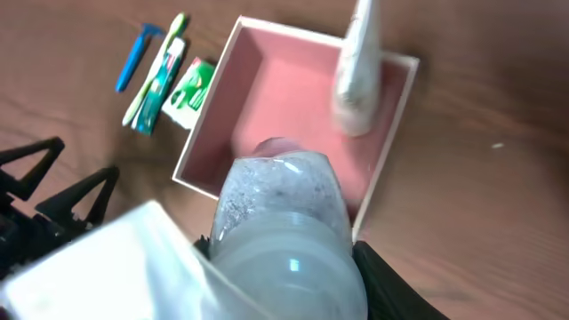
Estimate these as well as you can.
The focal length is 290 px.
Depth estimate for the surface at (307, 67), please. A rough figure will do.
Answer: 363 millimetres
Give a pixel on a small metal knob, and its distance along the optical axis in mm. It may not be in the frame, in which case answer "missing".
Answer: missing
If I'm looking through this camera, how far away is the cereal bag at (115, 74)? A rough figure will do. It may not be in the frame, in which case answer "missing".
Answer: missing
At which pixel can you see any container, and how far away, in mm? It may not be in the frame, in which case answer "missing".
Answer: (206, 116), 315 millimetres
